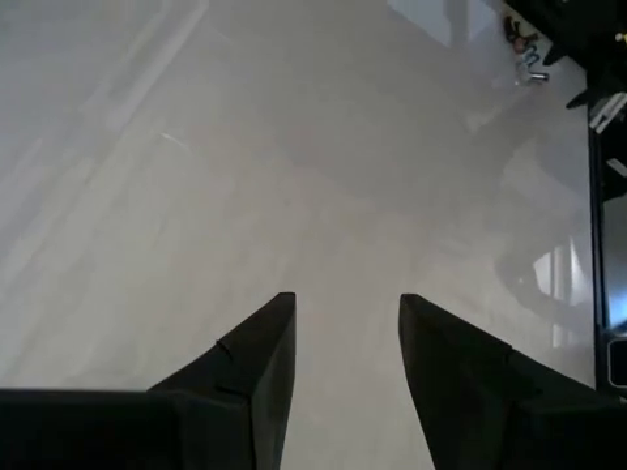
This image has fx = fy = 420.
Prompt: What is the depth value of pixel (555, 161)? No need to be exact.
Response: 48 cm

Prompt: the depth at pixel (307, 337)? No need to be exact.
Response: 26 cm

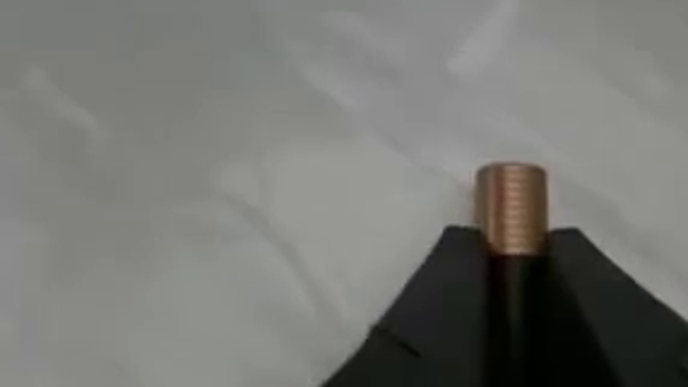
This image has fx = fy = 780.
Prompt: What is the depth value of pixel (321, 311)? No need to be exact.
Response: 9 cm

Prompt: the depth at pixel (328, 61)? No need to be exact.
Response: 10 cm

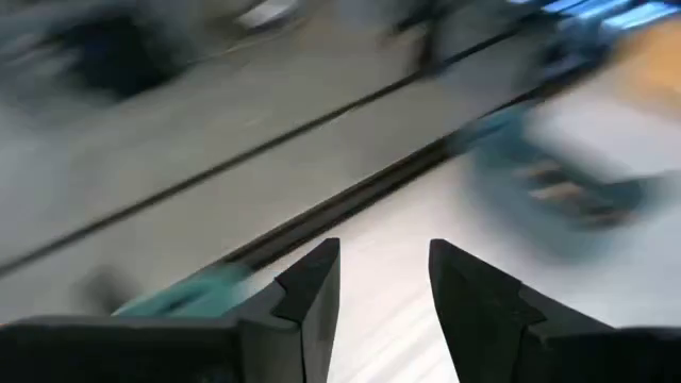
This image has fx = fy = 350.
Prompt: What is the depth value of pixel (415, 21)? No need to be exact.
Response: 264 cm

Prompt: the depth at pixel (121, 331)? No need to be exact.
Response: 4 cm

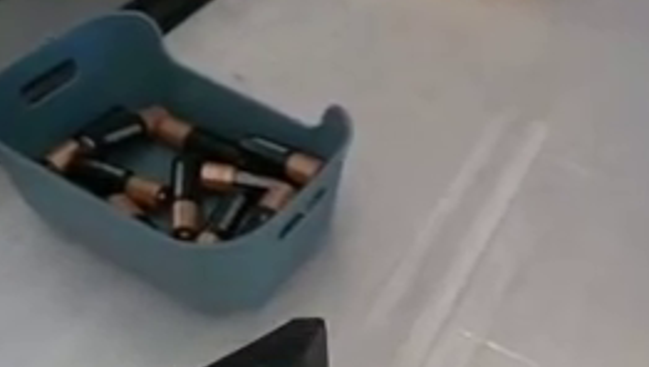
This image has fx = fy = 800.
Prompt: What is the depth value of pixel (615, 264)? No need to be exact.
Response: 38 cm

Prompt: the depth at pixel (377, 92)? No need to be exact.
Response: 48 cm

